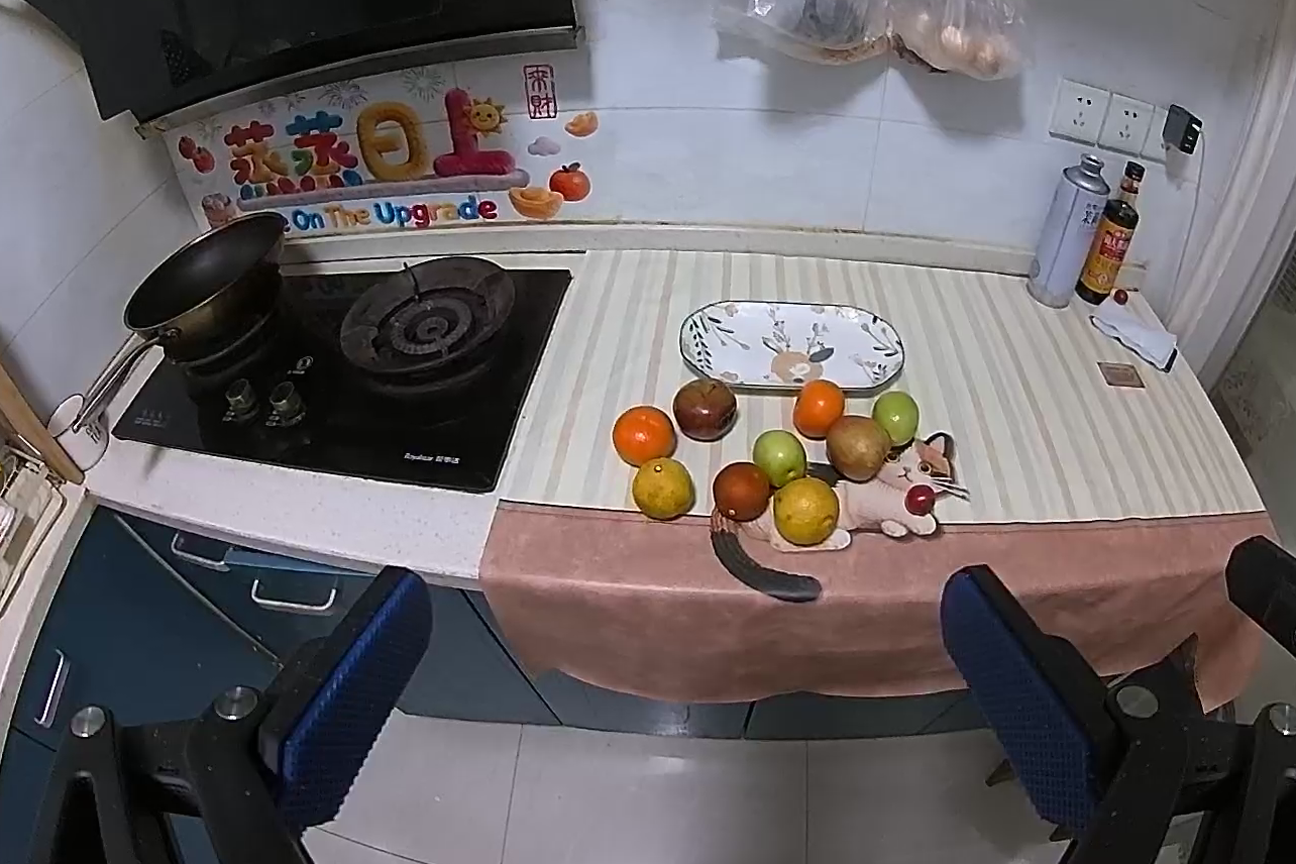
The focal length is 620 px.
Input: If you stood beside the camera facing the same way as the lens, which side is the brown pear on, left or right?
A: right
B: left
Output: A
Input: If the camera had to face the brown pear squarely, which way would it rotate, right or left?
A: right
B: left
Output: A
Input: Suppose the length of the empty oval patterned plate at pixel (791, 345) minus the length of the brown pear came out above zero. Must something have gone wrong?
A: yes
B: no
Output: B
